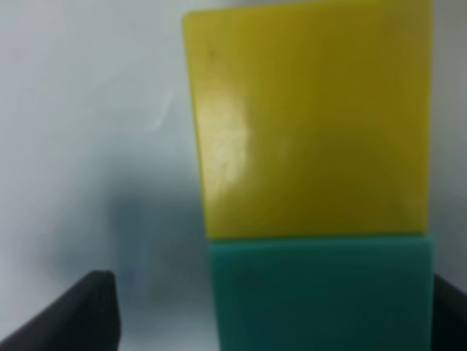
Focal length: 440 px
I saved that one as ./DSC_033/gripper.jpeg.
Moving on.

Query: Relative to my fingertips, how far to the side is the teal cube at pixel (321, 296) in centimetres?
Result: 1.3 cm to the right
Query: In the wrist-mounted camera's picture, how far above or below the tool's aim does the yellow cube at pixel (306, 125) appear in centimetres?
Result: 5.1 cm up
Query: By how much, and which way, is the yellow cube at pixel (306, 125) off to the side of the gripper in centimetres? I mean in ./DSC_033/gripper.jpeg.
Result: 1.0 cm to the right
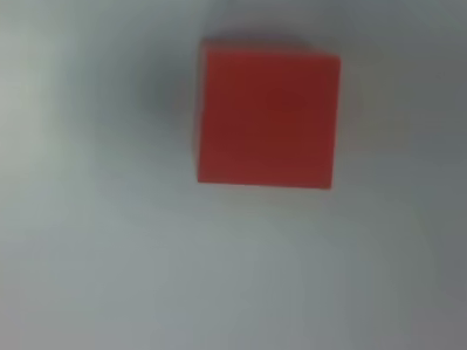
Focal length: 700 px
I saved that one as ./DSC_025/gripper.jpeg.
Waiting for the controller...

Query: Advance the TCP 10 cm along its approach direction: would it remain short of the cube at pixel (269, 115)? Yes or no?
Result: No
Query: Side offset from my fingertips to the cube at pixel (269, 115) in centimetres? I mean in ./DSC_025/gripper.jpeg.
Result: 2.5 cm to the right
